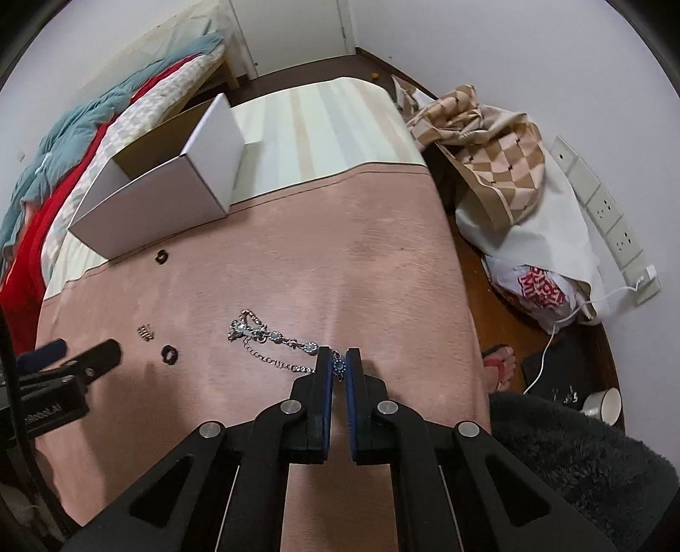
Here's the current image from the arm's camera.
**Question:** Compute the depth of the spot at pixel (160, 425) in camera coordinates. In metres, please.
**Answer:** 0.13

**Question:** Compute the depth of the pink cloth at (340, 255) in camera coordinates. In metres, please.
**Answer:** 0.16

**Question:** Compute the depth of the spot at pixel (375, 241) in camera coordinates. In metres, please.
**Answer:** 0.16

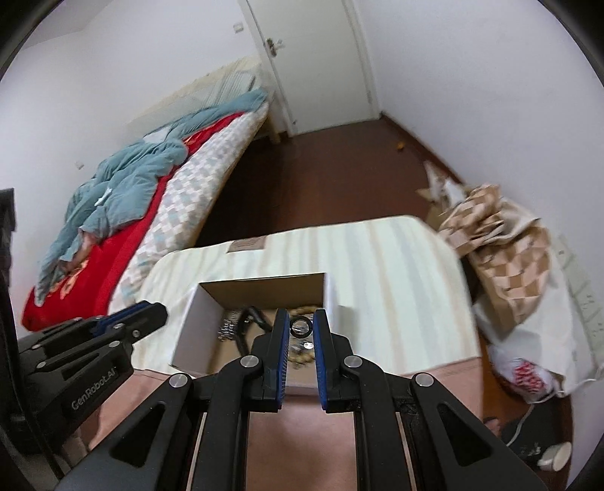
**Question:** Compute the depth of the box at (264, 291) in camera coordinates. In metres, please.
**Answer:** 0.28

**Question:** Compute the depth of the spot at pixel (147, 217) in camera coordinates. In metres, please.
**Answer:** 0.57

**Question:** Compute the depth of the spot at pixel (328, 155) in camera coordinates. In metres, please.
**Answer:** 1.57

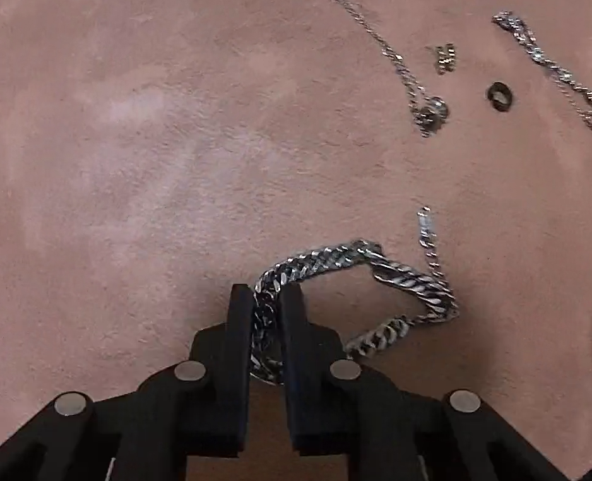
**Question:** Compute the depth of the pink cloth at (108, 157) in camera coordinates. In metres, please.
**Answer:** 0.13

**Question:** Compute the depth of the spot at pixel (185, 59) in camera coordinates. In metres, please.
**Answer:** 0.14

**Question:** Compute the depth of the spot at pixel (526, 274) in camera coordinates. In metres, please.
**Answer:** 0.14

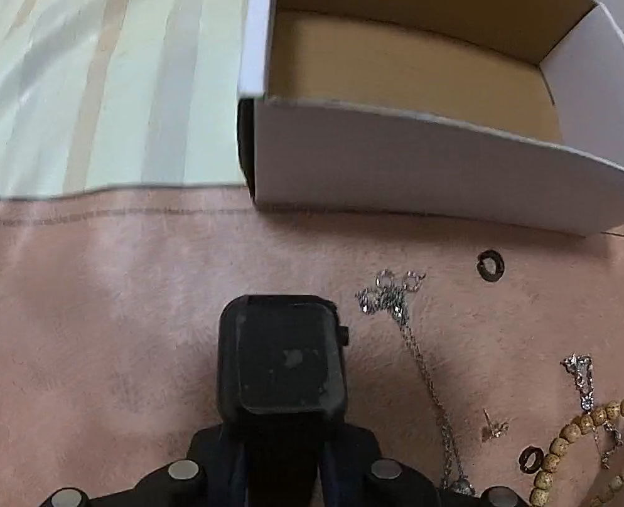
**Question:** Compute the depth of the spot at pixel (43, 96) in camera coordinates. In metres, please.
**Answer:** 0.15

**Question:** Compute the depth of the black smartwatch at (280, 356) in camera coordinates. In metres, please.
**Answer:** 0.09

**Question:** Compute the depth of the spot at pixel (245, 144) in camera coordinates. In metres, please.
**Answer:** 0.11

